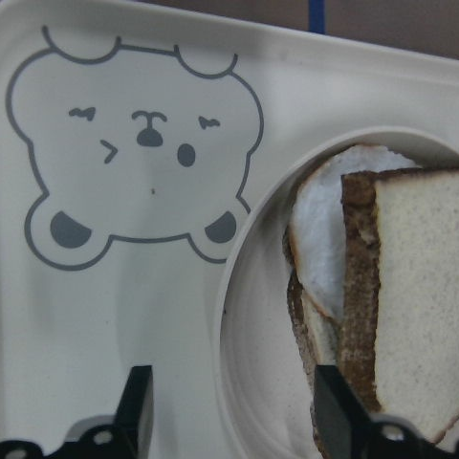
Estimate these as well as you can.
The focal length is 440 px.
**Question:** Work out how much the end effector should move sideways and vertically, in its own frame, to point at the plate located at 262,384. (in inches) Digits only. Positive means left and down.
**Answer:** -0.7, 0.8

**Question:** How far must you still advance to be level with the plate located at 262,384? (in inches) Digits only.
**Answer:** 1.9

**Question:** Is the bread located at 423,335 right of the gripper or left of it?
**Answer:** right

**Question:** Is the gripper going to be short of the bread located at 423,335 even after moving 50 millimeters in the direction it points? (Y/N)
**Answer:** N

